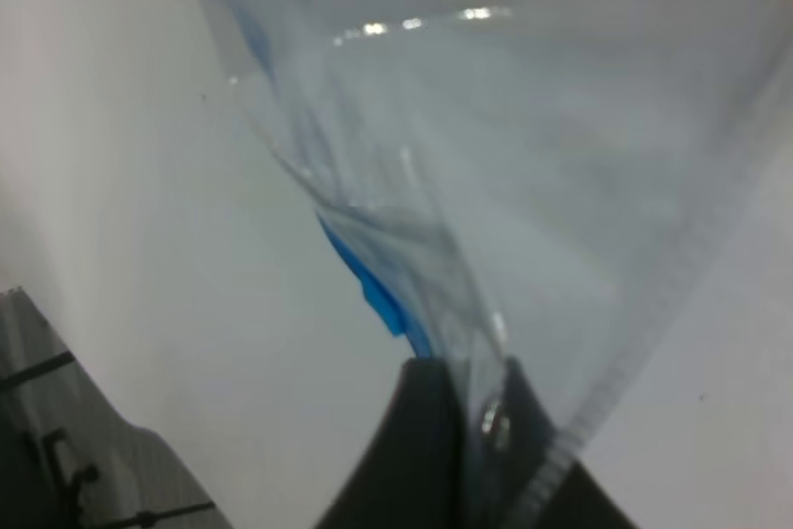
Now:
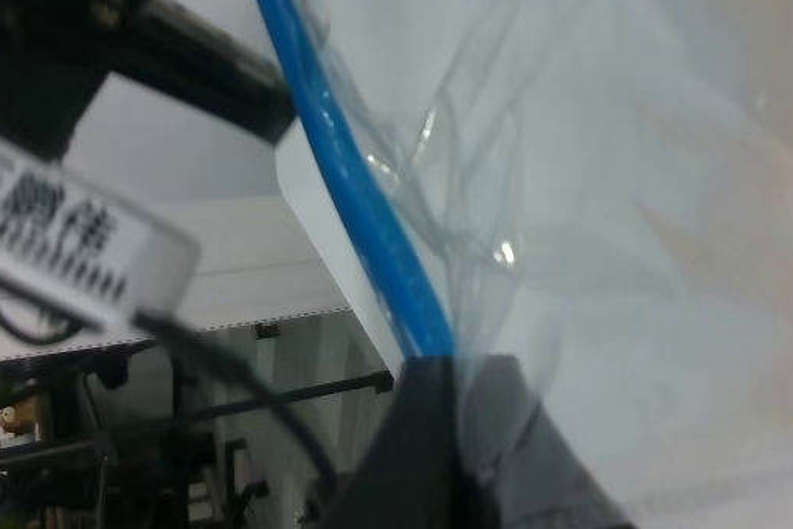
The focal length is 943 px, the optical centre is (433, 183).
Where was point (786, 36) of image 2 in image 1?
out of view
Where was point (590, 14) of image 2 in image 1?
out of view
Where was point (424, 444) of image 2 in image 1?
on the gripper
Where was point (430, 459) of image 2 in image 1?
on the gripper
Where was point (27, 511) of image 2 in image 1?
out of view
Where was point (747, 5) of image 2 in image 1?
out of view
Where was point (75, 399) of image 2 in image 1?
out of view
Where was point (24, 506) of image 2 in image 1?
out of view
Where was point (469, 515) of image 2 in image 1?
on the gripper
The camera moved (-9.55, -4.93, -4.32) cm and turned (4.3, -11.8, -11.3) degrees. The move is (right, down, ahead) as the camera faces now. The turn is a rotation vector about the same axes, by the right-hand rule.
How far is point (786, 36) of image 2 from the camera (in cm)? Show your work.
In image 1: out of view, so can't triangulate
Depth ~ 26.5 cm
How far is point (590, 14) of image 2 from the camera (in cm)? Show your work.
In image 1: out of view, so can't triangulate
Depth ~ 32.9 cm
